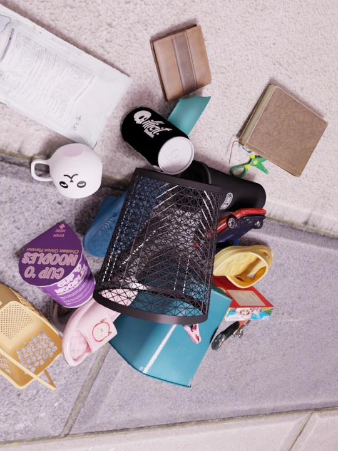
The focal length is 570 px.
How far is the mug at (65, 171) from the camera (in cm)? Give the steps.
Edge pixels: (30, 170), (102, 170)
Actual span across the line of sight ~ 12.6 cm
Apparent span = 102 - 30 = 72 px
Distance from the camera = focal length * actual span / apparent span = 570 * 12.6 / 72 = 99.8 cm
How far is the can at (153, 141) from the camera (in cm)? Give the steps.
Edge pixels: (126, 115), (188, 166)
Actual span across the line of sight ~ 14.5 cm
Apparent span = sqrt((188 - 126)**2 + (166 - 115)**2) = 80 px
Distance from the camera = focal length * actual span / apparent span = 570 * 14.5 / 80 = 103.3 cm
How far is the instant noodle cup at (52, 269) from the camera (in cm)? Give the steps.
Edge pixels: (36, 237), (82, 305)
Actual span across the line of sight ~ 15.6 cm
Apparent span = sqrt((82 - 36)**2 + (305 - 237)**2) = 82 px
Distance from the camera = focal length * actual span / apparent span = 570 * 15.6 / 82 = 108.4 cm
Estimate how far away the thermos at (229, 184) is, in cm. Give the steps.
Edge pixels: (176, 175), (263, 207)
Actual span across the line of sight ~ 19.8 cm
Apparent span = sqrt((263 - 176)**2 + (207 - 175)**2) = 93 px
Distance from the camera = focal length * actual span / apparent span = 570 * 19.8 / 93 = 121.4 cm
